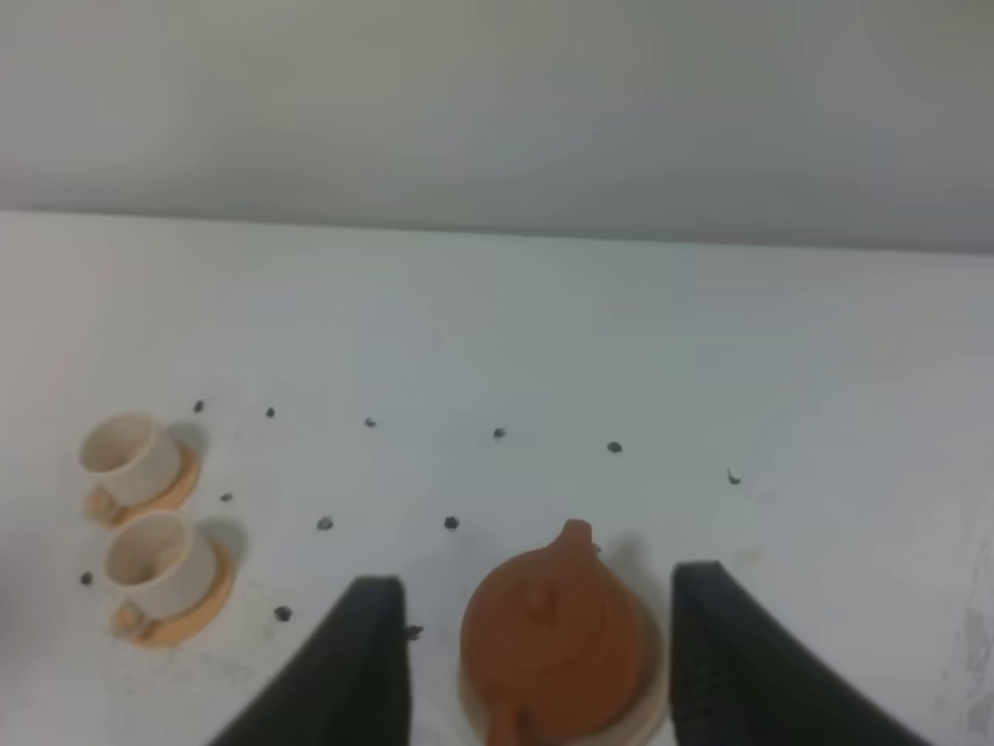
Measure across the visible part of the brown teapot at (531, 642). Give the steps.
Actual size ≈ 8.9 cm
Edge pixels: (463, 665), (637, 607)
Size in the image = √((637 − 463)² + (665 − 607)²) = 183 px
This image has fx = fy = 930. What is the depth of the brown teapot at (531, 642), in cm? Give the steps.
Distance from the camera = focal length × actual size ÷ size in the image = 930 × 8.9 ÷ 183 = 45.2 cm
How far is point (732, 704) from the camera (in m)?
0.09
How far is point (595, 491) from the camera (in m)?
0.56
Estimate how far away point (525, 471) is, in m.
0.58
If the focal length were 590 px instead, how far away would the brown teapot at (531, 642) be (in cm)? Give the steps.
Distance from the camera = focal length × actual size ÷ size in the image = 590 × 8.9 ÷ 183 = 28.7 cm
